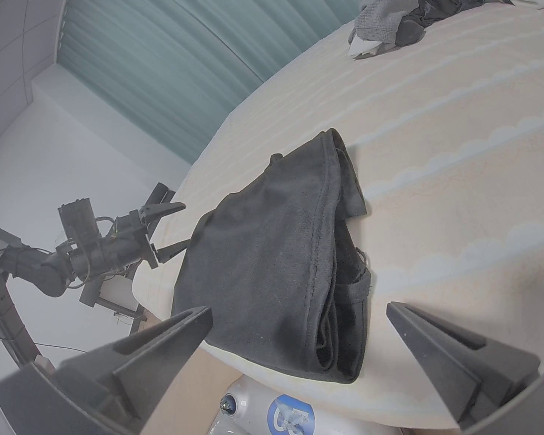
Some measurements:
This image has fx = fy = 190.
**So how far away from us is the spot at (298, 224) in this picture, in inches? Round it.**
6in

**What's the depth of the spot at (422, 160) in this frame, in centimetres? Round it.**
12cm

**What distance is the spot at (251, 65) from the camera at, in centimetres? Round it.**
133cm

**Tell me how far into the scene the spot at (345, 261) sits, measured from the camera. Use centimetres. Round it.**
12cm

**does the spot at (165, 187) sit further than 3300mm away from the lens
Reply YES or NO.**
NO

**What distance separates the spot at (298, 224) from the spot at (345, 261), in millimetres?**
44mm

